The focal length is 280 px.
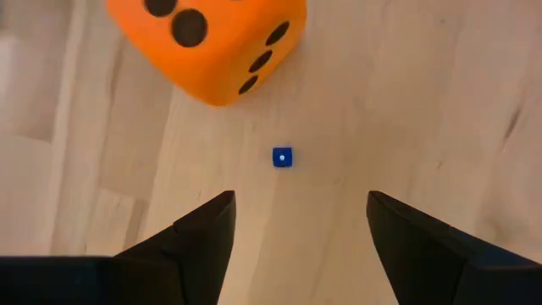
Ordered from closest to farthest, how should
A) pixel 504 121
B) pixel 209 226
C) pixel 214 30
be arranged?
1. pixel 209 226
2. pixel 214 30
3. pixel 504 121

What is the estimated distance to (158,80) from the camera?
21.2cm

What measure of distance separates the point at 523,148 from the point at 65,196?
356mm

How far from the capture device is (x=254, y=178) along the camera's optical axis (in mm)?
212

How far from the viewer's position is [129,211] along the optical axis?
222 millimetres

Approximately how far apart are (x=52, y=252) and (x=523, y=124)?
0.382 m

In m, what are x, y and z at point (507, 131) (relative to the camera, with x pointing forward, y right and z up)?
(0.193, 0.167, 0.017)

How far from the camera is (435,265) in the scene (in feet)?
0.219

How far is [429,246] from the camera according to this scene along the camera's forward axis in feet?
0.225

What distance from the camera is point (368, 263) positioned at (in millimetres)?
209

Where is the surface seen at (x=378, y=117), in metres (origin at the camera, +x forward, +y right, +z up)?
(0.200, 0.076, 0.028)

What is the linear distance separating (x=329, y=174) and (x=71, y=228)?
0.219m

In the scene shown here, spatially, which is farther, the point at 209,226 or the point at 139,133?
the point at 139,133

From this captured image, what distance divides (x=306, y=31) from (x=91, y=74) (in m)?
0.172

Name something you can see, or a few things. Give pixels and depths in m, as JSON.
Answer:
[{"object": "tiny blue die", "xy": [282, 158], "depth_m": 0.206}, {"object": "orange die", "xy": [212, 42], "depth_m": 0.126}]

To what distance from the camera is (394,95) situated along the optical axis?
198mm

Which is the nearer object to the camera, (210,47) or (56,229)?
(210,47)

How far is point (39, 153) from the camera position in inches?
8.88
